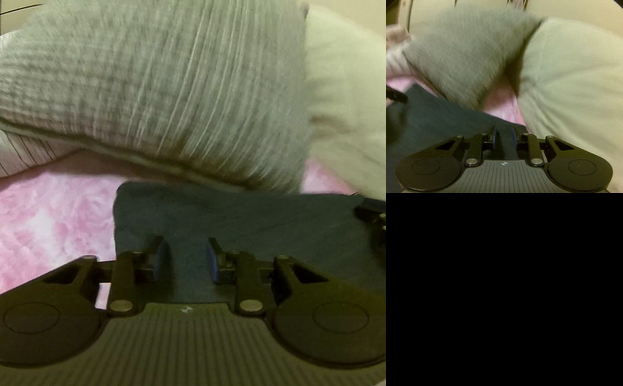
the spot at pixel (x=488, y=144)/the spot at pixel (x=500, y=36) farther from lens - The spot at pixel (x=500, y=36).
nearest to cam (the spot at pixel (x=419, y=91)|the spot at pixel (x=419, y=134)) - The spot at pixel (x=419, y=134).
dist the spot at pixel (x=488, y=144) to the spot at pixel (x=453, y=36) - 25.1 cm.
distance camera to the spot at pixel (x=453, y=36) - 21.1 cm.
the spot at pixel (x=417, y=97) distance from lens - 19.8 cm.
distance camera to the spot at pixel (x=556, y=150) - 6.1 cm.
